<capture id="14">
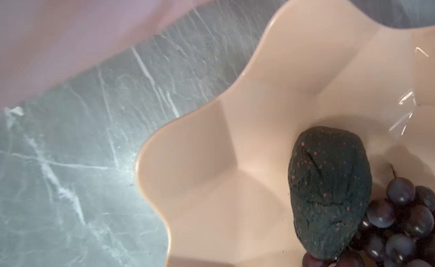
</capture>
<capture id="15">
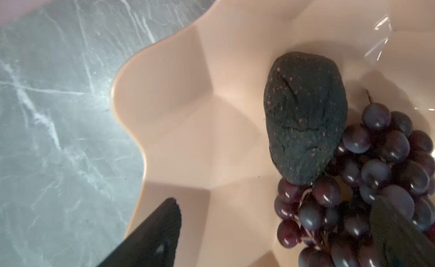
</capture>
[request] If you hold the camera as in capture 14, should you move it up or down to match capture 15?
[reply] Down.
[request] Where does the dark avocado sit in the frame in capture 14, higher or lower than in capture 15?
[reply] Lower.
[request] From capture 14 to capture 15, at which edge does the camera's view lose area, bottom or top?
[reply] Top.
